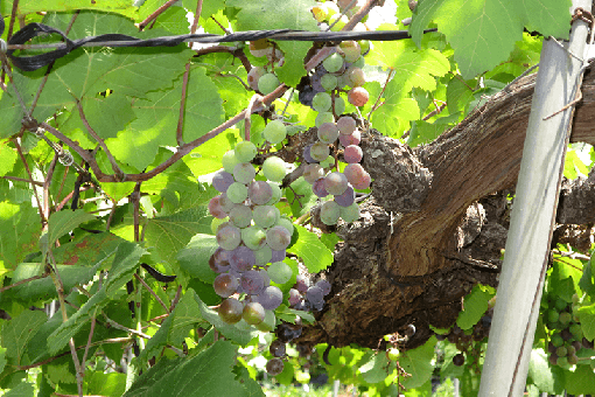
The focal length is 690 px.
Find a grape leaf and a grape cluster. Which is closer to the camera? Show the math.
Grape leaf: at (167, 119), depth ≈ 73.5 cm
Grape cluster: at (249, 235), depth ≈ 58.5 cm
Compare the depths: 58.5 < 73.5
Closer to the camera: grape cluster
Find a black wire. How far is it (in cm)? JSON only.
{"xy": [175, 41], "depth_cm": 55.9}
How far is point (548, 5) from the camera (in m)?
0.526
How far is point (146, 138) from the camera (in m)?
0.745
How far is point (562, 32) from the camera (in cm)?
51.8
